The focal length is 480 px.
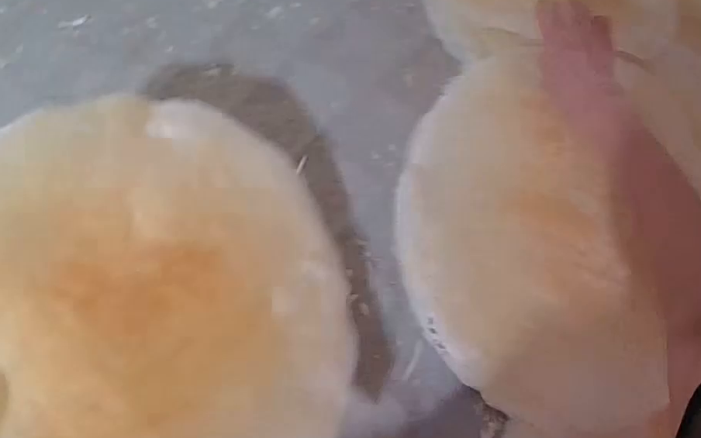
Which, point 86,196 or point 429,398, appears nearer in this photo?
point 86,196

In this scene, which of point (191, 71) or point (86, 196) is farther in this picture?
point (191, 71)

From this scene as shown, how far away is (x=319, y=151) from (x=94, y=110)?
0.681 feet

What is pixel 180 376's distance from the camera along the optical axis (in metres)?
0.294

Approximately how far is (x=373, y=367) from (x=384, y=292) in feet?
0.215

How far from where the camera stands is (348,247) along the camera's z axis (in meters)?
0.428

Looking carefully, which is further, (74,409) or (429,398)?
(429,398)

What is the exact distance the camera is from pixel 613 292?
389 millimetres

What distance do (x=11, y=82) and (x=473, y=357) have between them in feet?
2.115

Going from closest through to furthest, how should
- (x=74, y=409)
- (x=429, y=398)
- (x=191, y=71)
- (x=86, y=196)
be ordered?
1. (x=74, y=409)
2. (x=86, y=196)
3. (x=429, y=398)
4. (x=191, y=71)

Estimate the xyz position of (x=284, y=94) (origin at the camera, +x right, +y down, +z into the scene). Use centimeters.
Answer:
(-6.1, -12.7, 47.0)

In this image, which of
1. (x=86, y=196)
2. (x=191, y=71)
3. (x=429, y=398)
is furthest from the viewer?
(x=191, y=71)

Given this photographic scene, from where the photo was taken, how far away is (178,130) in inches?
14.67

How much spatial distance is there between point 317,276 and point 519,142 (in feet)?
0.759

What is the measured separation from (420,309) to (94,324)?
0.265m

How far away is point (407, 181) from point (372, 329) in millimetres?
135

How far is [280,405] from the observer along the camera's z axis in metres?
0.314

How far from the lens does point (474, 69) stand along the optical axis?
0.453m

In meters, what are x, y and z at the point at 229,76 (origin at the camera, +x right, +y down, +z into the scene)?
(-0.119, -0.154, 0.480)

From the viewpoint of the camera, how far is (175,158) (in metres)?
0.362

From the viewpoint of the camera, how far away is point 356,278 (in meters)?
0.420

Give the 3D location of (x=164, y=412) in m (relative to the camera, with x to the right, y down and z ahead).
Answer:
(-0.119, 0.127, 0.277)

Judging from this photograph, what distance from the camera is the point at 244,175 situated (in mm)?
380
